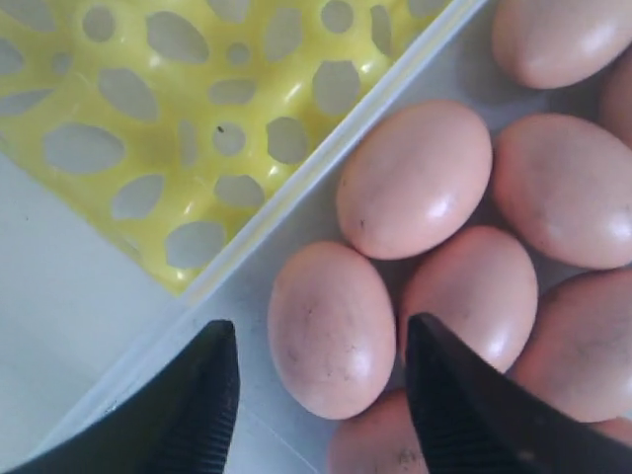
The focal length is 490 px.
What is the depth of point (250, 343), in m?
0.193
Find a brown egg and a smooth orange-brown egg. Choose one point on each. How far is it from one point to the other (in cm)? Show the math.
Brown egg: at (477, 283), depth ≈ 15.1 cm
Smooth orange-brown egg: at (574, 364), depth ≈ 15.2 cm
Gap across the image ≈ 3.9 cm
Depth gap = 15.2 − 15.1 = 0.1 cm
Straight-line distance = √(gap across the image² + depth gap²) = √(3.9² + 0.1²) = 3.9 cm
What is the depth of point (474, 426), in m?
0.076
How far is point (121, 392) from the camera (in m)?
0.198
